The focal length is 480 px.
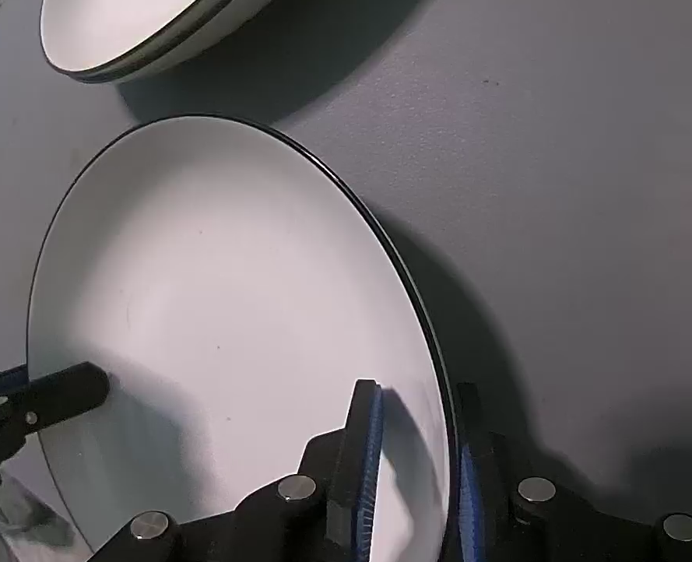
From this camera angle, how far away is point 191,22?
117mm

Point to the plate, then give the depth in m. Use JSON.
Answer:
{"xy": [222, 304], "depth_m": 0.150}

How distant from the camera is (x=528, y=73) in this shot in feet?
0.356

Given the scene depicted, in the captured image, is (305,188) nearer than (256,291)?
Yes

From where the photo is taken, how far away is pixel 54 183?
21.0 cm

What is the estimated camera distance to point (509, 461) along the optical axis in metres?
0.081

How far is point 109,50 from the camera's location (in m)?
0.155

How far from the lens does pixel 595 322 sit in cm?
10.2

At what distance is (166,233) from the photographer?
15.6 centimetres

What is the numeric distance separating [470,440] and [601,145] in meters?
0.076

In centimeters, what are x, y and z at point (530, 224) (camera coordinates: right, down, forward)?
(4.4, -1.4, 11.0)

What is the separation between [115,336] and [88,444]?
1.85 inches

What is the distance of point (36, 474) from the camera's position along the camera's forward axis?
230 millimetres

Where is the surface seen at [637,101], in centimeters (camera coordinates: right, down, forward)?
(7.0, -4.5, 9.6)

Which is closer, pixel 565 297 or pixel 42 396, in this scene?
pixel 565 297

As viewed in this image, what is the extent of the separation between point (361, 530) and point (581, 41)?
4.81 inches

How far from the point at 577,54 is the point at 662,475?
0.110 meters

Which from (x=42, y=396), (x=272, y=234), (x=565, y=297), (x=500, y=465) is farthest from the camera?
(x=42, y=396)
